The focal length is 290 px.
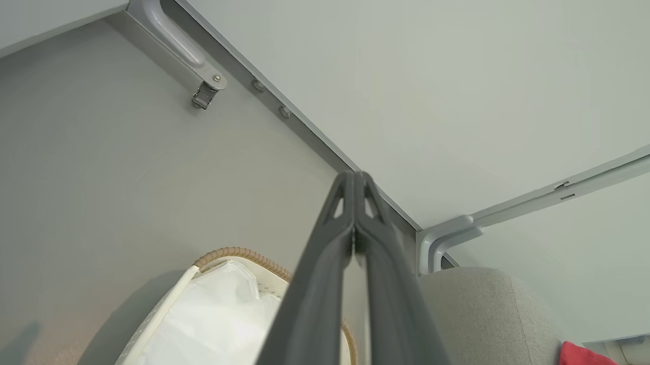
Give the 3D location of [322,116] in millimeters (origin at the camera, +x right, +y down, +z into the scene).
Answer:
(-3, -167, 727)

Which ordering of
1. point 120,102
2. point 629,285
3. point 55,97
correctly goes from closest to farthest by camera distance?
point 55,97, point 120,102, point 629,285

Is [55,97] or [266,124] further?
[266,124]

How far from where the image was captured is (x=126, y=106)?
1.720 feet

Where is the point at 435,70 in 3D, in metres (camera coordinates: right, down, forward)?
(0.233, -0.234, 0.581)

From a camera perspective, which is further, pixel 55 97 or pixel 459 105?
pixel 459 105

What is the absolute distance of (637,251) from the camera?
79.2 cm

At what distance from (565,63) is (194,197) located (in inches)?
29.28

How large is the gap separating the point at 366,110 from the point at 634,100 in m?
0.552

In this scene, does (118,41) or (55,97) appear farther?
(118,41)

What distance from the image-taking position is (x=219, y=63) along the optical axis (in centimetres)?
71.8

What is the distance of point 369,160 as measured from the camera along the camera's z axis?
0.788 metres

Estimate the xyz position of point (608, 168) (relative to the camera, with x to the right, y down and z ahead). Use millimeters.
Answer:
(696, -32, 650)

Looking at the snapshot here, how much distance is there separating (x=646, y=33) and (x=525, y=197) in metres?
0.443

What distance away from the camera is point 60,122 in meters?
0.448

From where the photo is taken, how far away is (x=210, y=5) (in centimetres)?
60.0

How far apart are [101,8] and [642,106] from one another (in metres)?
1.019

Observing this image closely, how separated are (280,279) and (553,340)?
0.534 m

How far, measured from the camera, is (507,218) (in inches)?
32.36

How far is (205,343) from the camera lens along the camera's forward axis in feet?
1.369

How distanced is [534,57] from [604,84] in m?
0.157

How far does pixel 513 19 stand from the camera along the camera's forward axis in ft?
1.576

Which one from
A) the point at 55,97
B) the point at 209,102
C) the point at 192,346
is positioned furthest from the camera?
the point at 209,102
